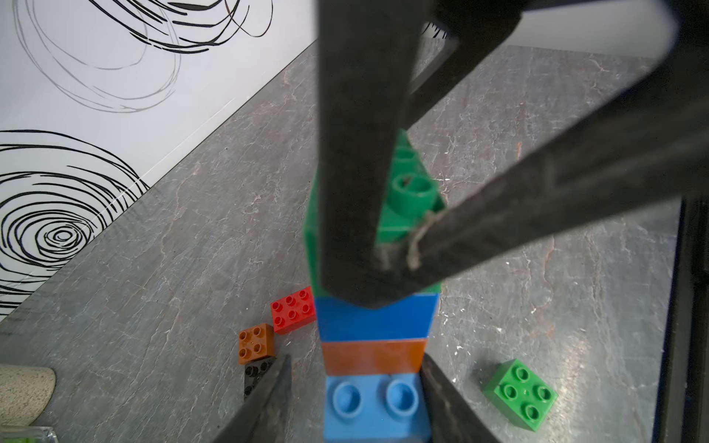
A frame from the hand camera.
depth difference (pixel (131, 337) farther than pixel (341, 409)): 24.2 cm
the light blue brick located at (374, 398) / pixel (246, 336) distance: 23.0 cm
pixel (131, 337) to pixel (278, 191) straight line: 26.3 cm
